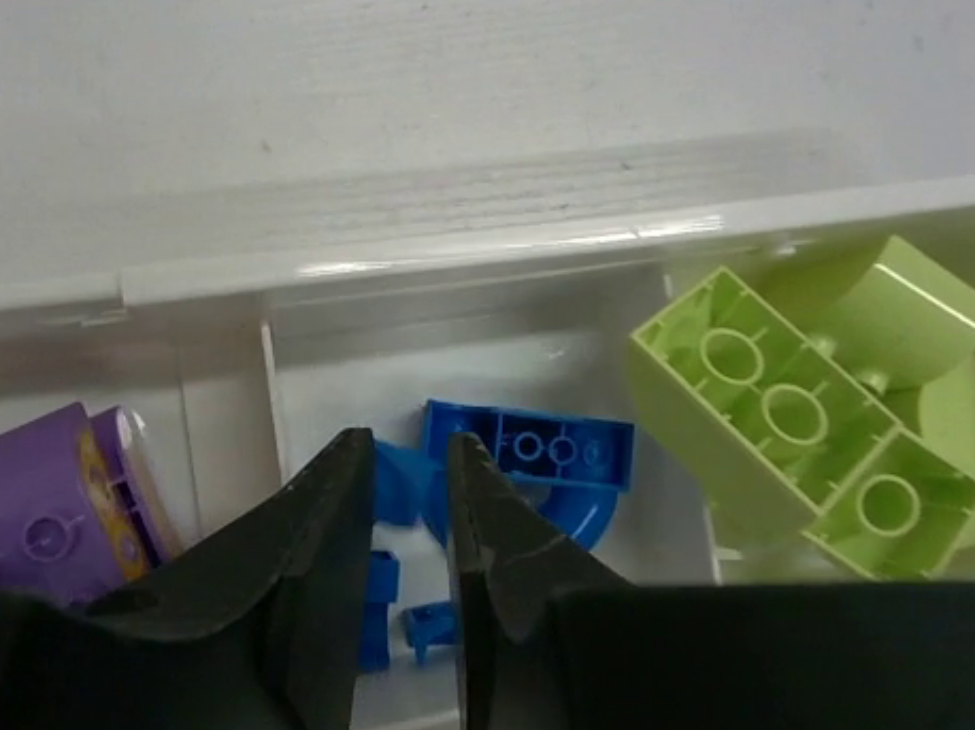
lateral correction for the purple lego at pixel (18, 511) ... left
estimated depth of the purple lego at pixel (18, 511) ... 152 millimeters
